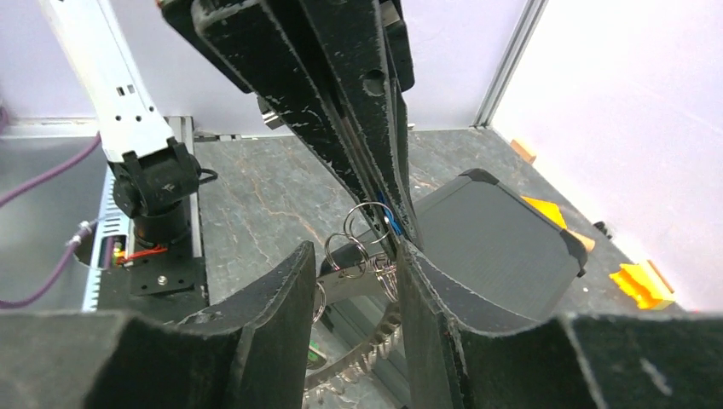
<question>Is the spot at pixel 406,380 less than 0.2 meters from the camera?
(a) Yes
(b) No</question>
<answer>(b) No</answer>
<question>Along the viewing direction, how far away is the spot at pixel 340,18?
(a) 0.051 meters
(b) 0.106 meters
(c) 0.218 meters
(d) 0.025 meters</question>
<answer>(b) 0.106 meters</answer>
<question>Checking: how far is the spot at pixel 19,156 from my camera right now?
(a) 0.165 meters
(b) 0.564 meters
(c) 1.042 meters
(d) 0.305 meters</question>
<answer>(b) 0.564 meters</answer>
<question>Distance of the spot at pixel 601,136 from the lens?
(a) 0.717 meters
(b) 1.457 meters
(c) 2.959 meters</question>
<answer>(a) 0.717 meters</answer>
